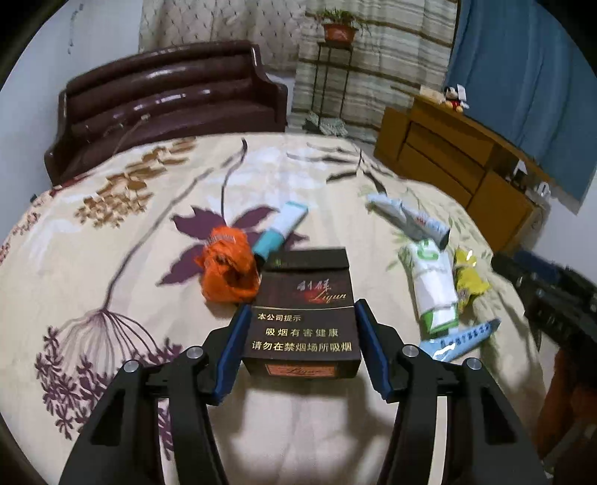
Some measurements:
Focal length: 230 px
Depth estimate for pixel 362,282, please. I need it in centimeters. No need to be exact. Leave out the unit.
18
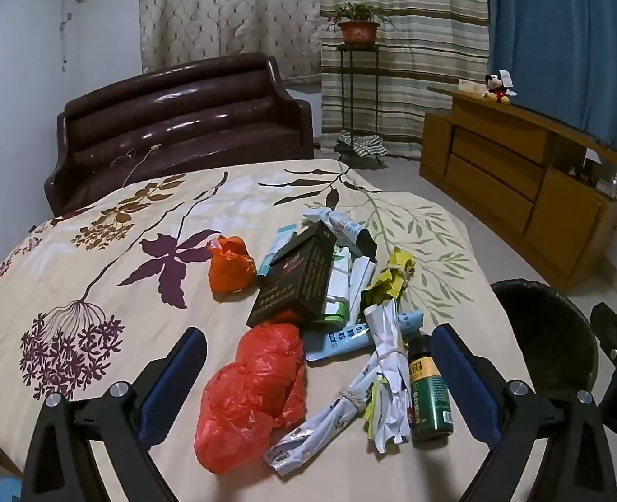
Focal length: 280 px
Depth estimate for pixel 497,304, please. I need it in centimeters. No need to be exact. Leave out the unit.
20
